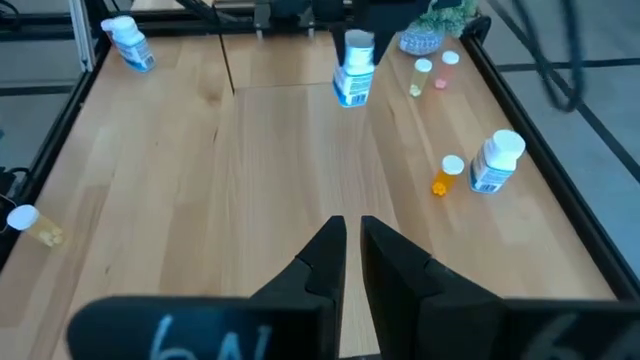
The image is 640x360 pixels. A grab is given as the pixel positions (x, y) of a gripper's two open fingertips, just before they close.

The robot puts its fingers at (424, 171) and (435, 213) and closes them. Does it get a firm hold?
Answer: No

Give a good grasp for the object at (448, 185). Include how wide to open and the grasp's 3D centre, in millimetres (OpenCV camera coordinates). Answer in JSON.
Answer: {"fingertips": [[429, 170], [461, 186]], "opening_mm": 46, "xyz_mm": [170, 0, 429]}

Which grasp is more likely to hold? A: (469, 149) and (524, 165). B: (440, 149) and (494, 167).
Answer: A

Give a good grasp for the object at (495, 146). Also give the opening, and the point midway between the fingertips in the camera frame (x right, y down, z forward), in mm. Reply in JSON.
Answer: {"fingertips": [[481, 136], [516, 182]], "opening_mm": 81, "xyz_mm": [237, -26, 423]}

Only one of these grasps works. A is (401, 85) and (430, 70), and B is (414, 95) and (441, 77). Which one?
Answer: A

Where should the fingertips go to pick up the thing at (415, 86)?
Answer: [[405, 76], [432, 82]]

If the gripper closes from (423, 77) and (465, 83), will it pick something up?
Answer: No

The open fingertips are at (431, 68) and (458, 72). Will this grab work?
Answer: Yes

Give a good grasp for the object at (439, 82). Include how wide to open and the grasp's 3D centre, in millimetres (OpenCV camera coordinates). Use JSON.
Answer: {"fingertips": [[431, 68], [458, 75]], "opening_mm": 47, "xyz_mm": [223, -186, 565]}

